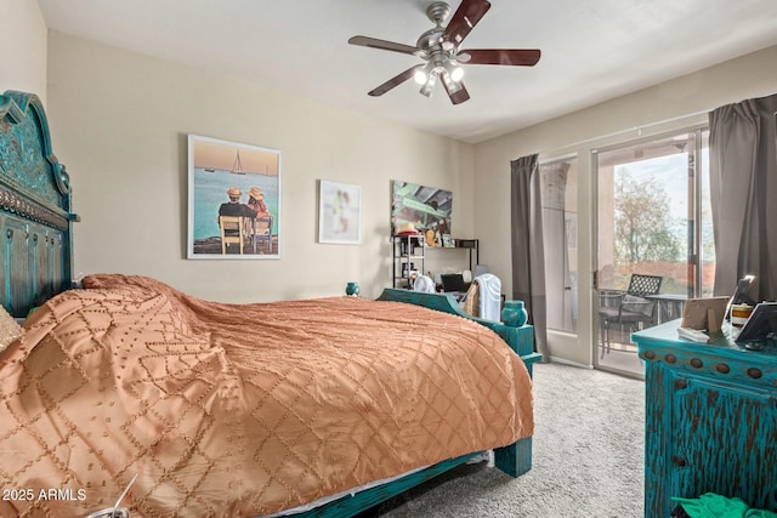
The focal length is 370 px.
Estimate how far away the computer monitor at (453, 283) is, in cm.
455.1
